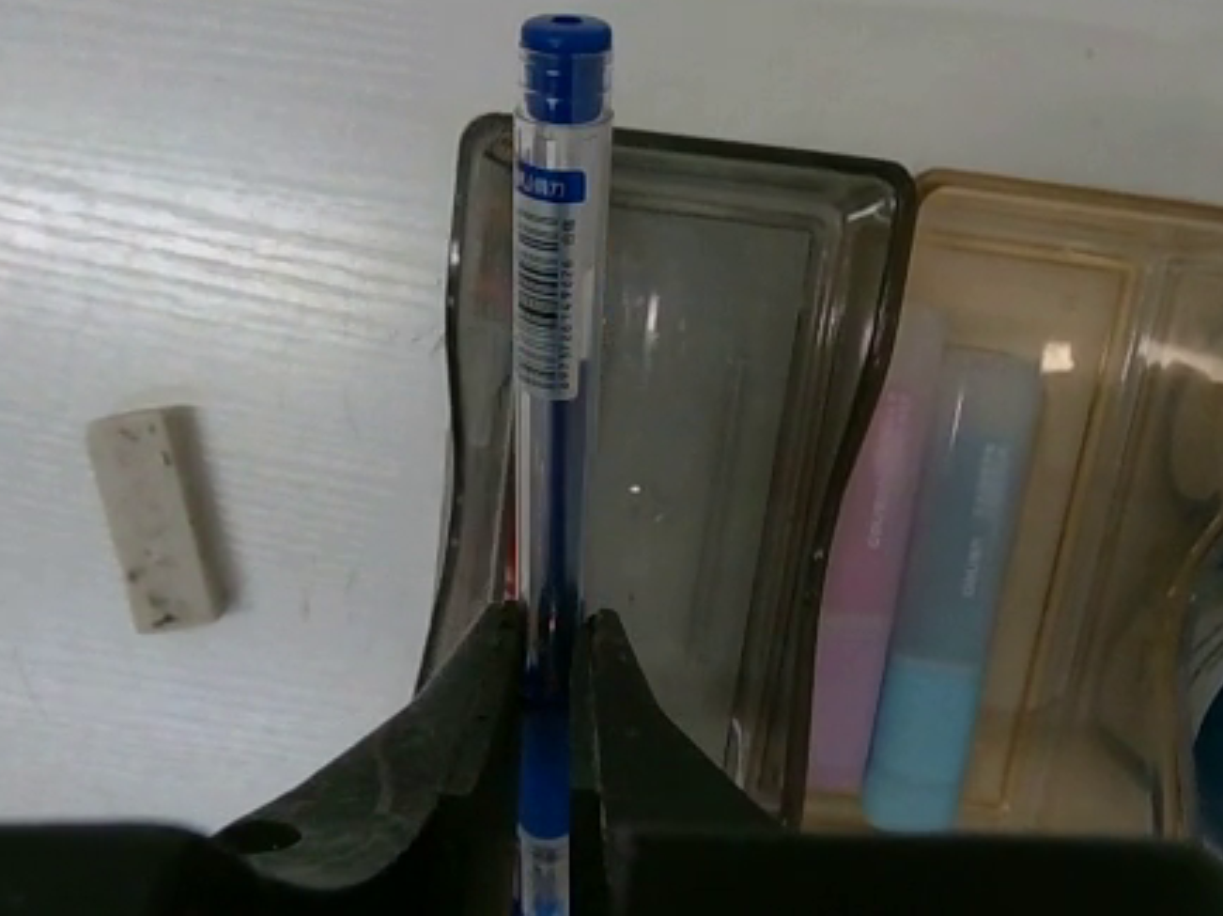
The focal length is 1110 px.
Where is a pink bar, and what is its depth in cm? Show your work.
Pixel: (866, 562)
Opposite edges: (822, 790), (916, 308)
Apparent span = √((916 − 822)² + (790 − 308)²) = 491 px
Physical span ≈ 11.8 cm
Depth = focal length × physical span ÷ apparent span = 1110 × 11.8 ÷ 491 = 26.7 cm
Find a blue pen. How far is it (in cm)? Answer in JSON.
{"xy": [565, 49], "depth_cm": 11.6}
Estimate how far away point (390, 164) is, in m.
0.256
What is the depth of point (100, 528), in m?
0.277
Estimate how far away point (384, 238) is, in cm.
26.0
